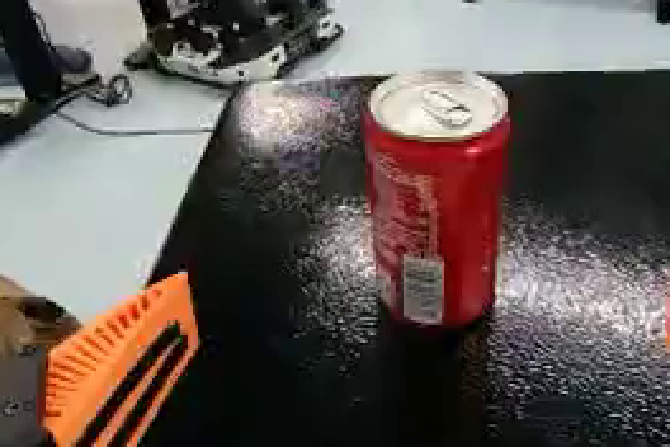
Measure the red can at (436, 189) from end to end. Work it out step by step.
Actual span ≈ 11.1 cm
Edges: (436, 72), (436, 326)
Apparent span = 326 − 72 = 254 px
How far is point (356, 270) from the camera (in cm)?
30.0
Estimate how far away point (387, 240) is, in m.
0.253
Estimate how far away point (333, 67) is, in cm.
230.0
